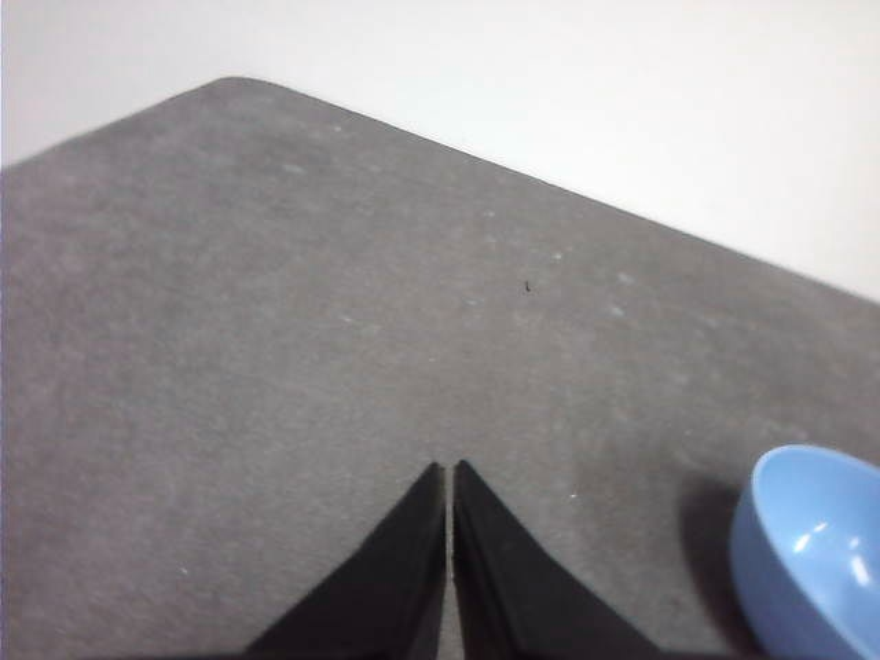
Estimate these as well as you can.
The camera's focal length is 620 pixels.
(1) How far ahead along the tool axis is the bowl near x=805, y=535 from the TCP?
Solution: Close to 14.9 centimetres.
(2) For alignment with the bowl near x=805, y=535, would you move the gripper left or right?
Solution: Should be right.
